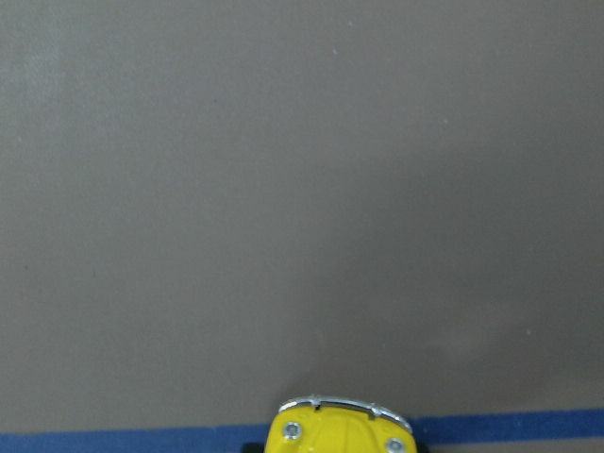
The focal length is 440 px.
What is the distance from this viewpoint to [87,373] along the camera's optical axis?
164 mm

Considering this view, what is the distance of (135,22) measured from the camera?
7.03 inches

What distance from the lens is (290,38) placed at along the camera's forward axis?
0.574 feet

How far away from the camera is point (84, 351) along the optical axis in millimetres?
165

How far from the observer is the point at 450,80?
6.70 inches

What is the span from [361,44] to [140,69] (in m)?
0.089

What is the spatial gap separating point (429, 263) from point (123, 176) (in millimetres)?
123

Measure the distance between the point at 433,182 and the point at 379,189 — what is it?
2.0 cm

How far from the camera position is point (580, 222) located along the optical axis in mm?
162

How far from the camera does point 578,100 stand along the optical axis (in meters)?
0.167

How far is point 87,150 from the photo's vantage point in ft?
0.570

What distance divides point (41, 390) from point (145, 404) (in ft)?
0.134

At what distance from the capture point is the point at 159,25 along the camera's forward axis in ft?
0.584

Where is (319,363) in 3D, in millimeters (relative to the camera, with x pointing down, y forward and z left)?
(50, 161, -6)

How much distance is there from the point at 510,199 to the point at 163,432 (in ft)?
0.508

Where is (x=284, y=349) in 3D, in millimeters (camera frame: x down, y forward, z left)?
(45, 162, 6)

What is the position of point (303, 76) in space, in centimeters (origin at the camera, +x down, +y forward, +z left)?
(-6.0, 17.3, -0.1)

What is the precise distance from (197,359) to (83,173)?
8.6cm
